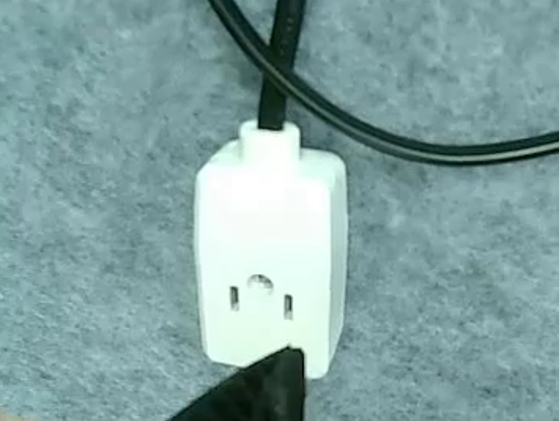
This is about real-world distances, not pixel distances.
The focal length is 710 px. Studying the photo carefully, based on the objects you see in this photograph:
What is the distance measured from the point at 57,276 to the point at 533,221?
123mm

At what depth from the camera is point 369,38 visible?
14.1 cm

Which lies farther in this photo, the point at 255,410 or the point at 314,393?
the point at 314,393

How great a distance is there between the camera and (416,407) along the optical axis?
186 mm

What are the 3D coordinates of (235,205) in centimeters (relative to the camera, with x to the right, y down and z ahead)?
(-0.9, -0.1, 14.9)

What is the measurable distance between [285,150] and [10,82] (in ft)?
0.22

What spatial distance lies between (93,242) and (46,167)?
2.1 cm

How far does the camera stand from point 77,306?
0.650ft

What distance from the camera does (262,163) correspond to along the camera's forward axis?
0.14m

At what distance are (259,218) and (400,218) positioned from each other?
3.3 cm

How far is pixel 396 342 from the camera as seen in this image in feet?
0.58

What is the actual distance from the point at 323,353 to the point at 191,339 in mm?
48

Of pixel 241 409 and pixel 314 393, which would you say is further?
pixel 314 393

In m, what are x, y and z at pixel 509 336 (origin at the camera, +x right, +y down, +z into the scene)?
(0.056, 0.031, 0.167)

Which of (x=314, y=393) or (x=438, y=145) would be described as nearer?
(x=438, y=145)

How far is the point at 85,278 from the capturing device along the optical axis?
192mm

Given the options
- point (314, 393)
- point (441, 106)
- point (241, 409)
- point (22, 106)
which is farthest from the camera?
point (314, 393)

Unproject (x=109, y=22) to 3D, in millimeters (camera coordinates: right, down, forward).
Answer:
(-35, -39, 155)

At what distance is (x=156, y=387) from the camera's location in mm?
207

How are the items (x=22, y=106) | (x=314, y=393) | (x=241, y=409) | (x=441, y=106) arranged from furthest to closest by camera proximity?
1. (x=314, y=393)
2. (x=22, y=106)
3. (x=441, y=106)
4. (x=241, y=409)

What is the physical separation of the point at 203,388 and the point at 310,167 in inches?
3.44

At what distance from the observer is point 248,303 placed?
0.522 ft

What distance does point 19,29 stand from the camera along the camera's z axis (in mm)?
161
